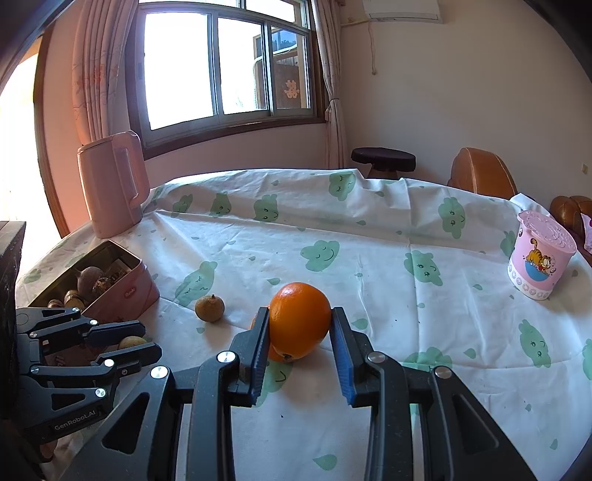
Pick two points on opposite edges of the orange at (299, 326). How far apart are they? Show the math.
Actual span: about 4.0 cm
Edge pixels: (299, 282), (299, 359)
Span in the image = 359 - 282 = 77 px
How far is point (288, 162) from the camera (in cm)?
179.4
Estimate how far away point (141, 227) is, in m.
0.375
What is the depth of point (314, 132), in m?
1.926
